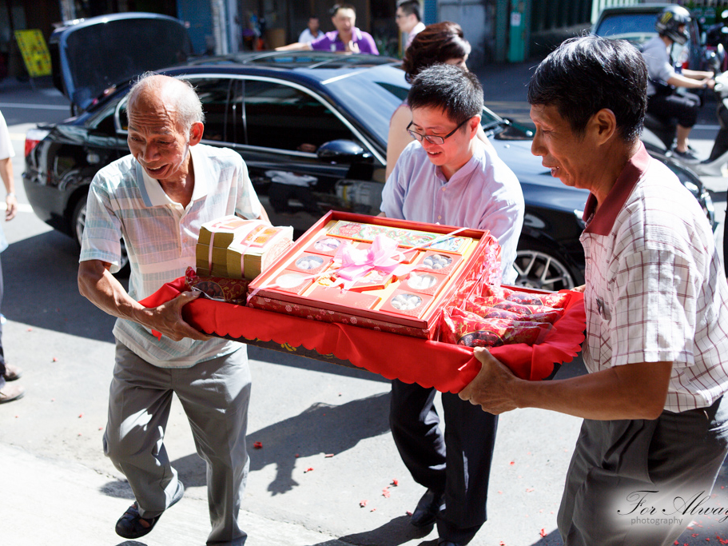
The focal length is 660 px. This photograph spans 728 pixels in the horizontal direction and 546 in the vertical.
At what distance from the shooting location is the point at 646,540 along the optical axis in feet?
5.80

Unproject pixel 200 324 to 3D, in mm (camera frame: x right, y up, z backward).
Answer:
(-521, -166, -2092)

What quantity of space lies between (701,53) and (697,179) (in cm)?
641

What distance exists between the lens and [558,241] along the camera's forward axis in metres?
4.26

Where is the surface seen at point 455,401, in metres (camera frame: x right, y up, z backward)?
(0.34, -0.47, -2.43)

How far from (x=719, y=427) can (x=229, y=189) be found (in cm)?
185

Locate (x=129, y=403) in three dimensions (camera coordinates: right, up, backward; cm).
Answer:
(-91, -50, -253)

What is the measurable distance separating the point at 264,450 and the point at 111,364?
4.91 feet

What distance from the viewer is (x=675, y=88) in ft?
28.1

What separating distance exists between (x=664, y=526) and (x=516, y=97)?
555 inches

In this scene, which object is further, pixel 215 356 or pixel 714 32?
pixel 714 32

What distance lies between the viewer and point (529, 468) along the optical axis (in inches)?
130

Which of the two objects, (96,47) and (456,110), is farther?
(96,47)

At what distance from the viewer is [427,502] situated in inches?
115

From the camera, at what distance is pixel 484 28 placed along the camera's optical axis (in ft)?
67.0

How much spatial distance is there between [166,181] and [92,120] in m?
3.72

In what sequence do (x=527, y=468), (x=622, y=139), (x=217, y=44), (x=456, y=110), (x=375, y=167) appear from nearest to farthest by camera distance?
(x=622, y=139), (x=456, y=110), (x=527, y=468), (x=375, y=167), (x=217, y=44)

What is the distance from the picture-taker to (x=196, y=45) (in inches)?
857

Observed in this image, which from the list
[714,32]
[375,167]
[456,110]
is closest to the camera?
[456,110]

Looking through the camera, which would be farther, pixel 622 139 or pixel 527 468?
pixel 527 468

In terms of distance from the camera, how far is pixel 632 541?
177 cm

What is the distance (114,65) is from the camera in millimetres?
6576

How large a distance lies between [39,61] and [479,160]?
21191mm
